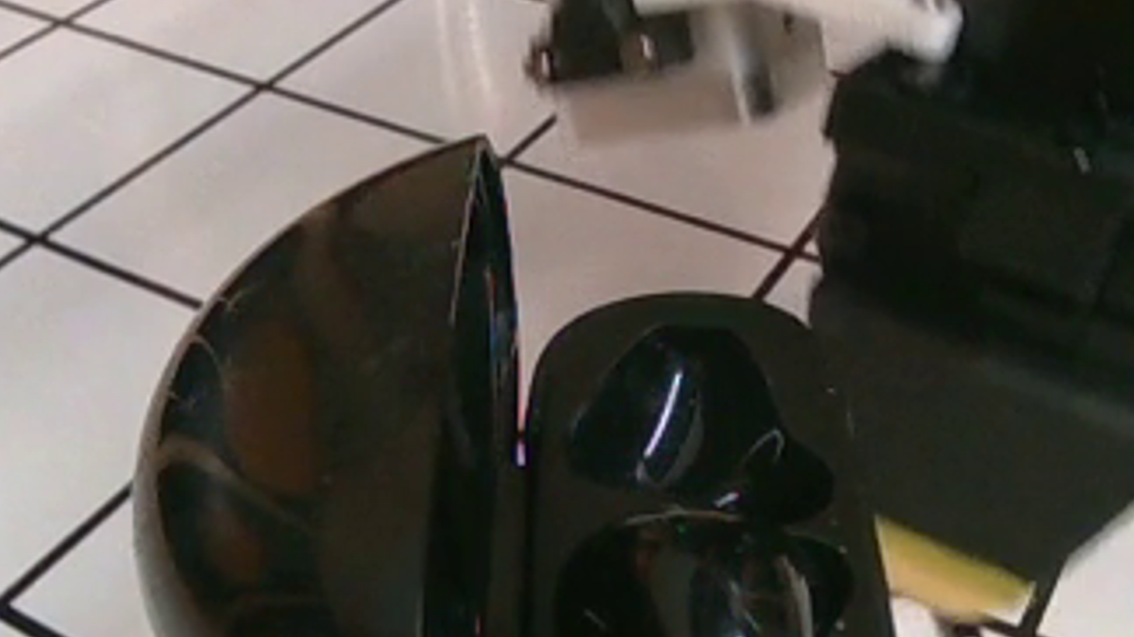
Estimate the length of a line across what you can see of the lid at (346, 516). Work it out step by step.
Actual span ≈ 2.0 cm
Edge pixels: (134, 516), (516, 516)
Apparent span = 516 − 134 = 382 px
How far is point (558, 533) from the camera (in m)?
0.077
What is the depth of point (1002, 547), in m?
0.213
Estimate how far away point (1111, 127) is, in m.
0.190
